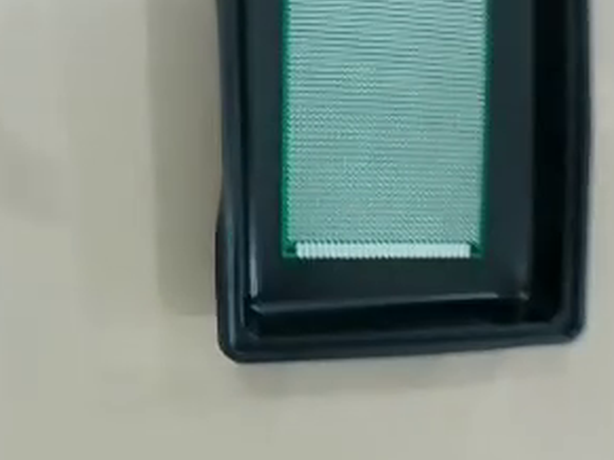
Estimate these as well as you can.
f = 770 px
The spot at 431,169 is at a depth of 291 millimeters.
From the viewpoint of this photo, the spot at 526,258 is 299 millimeters away.
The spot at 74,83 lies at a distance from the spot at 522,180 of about 176 millimeters.
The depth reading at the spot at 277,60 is 277 millimeters.
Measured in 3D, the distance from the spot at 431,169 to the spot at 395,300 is 53 millimeters.
